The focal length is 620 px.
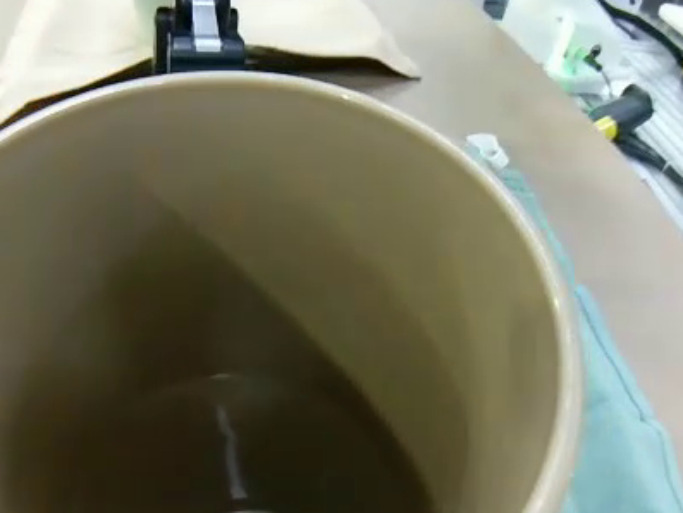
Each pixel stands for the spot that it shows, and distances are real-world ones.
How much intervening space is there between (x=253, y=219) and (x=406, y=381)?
4.7cm

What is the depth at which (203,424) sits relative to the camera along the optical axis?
152mm

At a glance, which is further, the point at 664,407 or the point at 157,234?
the point at 664,407

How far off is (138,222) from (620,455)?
21.4 centimetres

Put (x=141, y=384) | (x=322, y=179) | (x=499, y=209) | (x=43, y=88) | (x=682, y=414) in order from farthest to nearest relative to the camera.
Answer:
(x=43, y=88), (x=682, y=414), (x=141, y=384), (x=322, y=179), (x=499, y=209)

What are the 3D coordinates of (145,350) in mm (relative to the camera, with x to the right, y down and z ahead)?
(-45, 21, 139)

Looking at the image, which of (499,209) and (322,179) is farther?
(322,179)

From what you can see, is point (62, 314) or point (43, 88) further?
point (43, 88)

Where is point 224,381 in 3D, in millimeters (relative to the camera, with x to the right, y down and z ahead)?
(-29, 31, 153)

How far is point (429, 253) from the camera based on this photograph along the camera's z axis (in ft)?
0.36

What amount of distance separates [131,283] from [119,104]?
40 millimetres

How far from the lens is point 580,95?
0.82m

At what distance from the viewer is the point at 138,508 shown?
141 millimetres

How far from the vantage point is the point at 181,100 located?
109mm

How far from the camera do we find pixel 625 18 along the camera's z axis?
35.65 inches

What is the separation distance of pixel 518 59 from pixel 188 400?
1.669ft

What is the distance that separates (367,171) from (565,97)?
1.506ft

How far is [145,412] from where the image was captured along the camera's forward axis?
14.4cm

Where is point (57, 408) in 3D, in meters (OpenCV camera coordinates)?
(-0.061, 0.032, 0.122)

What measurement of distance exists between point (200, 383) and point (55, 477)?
1.72 inches

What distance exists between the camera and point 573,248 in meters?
0.37

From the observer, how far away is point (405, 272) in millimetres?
118

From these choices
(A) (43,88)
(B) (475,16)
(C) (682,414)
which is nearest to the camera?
(C) (682,414)
